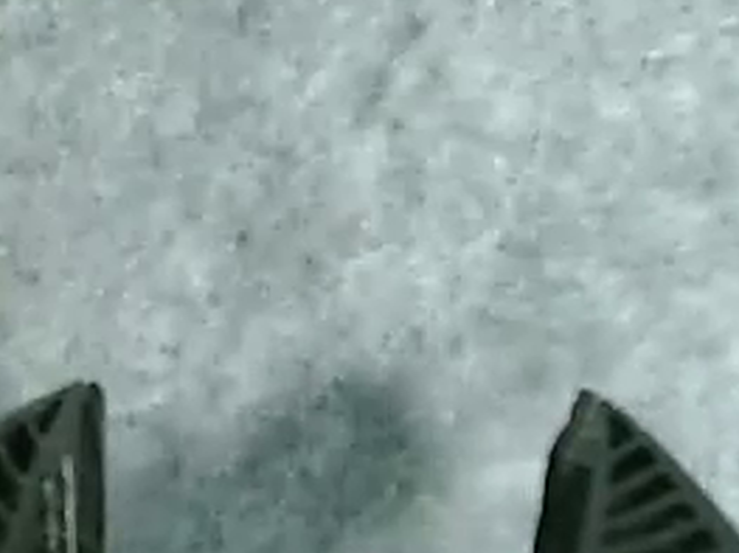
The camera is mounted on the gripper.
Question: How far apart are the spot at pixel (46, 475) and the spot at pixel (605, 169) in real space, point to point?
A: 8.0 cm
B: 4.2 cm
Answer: A: 8.0 cm

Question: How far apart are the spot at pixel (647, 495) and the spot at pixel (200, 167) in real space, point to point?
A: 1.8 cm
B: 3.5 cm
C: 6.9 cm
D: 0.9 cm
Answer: C: 6.9 cm

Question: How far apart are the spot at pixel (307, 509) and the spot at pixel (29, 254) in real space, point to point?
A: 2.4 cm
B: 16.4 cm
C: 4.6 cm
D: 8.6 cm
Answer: C: 4.6 cm

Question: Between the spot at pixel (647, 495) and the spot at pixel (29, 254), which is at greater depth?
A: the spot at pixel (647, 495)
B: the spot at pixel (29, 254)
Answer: B: the spot at pixel (29, 254)

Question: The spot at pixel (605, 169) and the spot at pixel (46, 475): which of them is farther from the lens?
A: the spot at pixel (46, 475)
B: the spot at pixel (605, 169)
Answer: B: the spot at pixel (605, 169)

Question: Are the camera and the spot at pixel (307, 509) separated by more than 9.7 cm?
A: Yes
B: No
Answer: A: Yes

